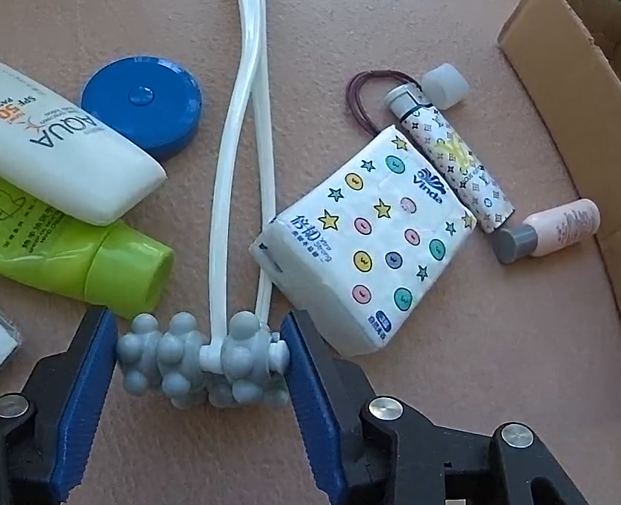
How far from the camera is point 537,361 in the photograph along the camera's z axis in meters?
0.191

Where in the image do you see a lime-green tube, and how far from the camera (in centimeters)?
(32, 226), 13.1 centimeters

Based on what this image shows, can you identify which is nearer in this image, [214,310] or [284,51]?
[214,310]

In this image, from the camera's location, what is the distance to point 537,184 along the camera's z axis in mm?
233

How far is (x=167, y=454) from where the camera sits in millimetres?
135

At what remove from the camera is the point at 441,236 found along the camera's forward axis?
0.539 ft

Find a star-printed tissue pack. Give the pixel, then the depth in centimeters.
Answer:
(368, 241), 15.3 centimeters

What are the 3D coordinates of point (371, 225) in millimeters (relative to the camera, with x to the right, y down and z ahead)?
(21, -9, 155)

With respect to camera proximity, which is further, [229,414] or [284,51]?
[284,51]

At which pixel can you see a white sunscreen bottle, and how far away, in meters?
(25, 136), 0.120 meters

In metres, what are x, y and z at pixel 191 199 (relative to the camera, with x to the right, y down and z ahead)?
(-0.045, -0.020, 0.170)

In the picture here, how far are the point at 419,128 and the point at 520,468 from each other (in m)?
0.166

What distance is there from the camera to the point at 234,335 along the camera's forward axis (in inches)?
4.53

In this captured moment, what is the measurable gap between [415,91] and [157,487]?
0.662 feet

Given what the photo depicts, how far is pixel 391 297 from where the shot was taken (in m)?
0.148

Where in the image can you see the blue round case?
(142, 106)

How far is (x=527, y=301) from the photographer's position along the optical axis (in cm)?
20.1

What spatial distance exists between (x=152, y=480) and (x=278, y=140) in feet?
0.465

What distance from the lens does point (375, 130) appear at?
0.675ft

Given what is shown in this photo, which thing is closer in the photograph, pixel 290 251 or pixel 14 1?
pixel 290 251

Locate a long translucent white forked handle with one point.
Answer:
[234, 136]

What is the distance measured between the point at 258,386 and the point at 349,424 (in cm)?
3.9
